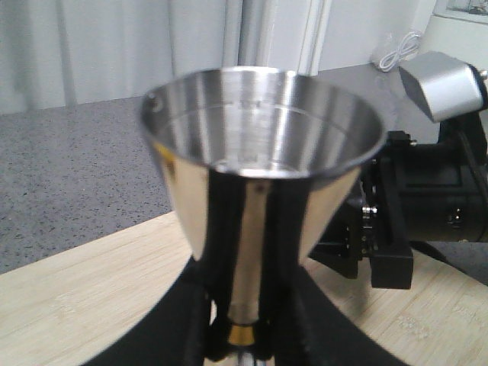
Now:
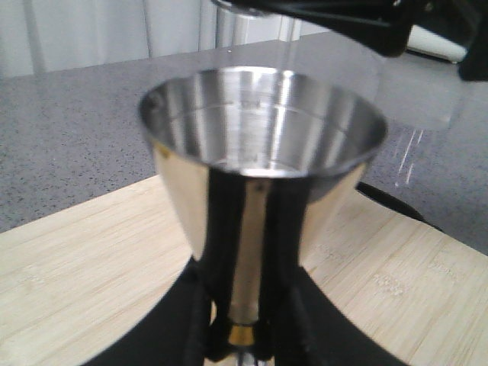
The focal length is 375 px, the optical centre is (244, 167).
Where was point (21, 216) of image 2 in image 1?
[53, 245]
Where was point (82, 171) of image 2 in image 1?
[111, 202]
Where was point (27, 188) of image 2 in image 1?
[58, 218]
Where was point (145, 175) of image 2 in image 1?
[169, 207]
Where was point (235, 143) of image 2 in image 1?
moved
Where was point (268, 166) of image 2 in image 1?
moved
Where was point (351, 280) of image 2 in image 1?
[375, 322]
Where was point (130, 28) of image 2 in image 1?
[157, 65]
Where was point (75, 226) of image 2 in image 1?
[104, 257]
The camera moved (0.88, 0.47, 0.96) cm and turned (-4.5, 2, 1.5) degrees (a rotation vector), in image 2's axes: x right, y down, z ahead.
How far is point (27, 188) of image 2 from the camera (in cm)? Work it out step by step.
Same point in image 1: (58, 218)
Lens distortion: small
With the camera's turn undone = (58, 218) rotated by (4.5, -2, -1.5) degrees = (44, 194)
Shift in x = 44 - 27 = 17 px
Pixels from centre = 44 - 244 = -200 px
Depth = (focal length * move right - pixels from centre * move ahead) / shift = (375 * 0.88 - (-200) * 0.96) / 17 = (330 - (-192)) / 17 = 522 / 17 = 30.7 cm
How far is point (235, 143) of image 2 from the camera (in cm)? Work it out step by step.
Same point in image 1: it moved, so can't triangulate
Depth by eye ~ 11.5 cm
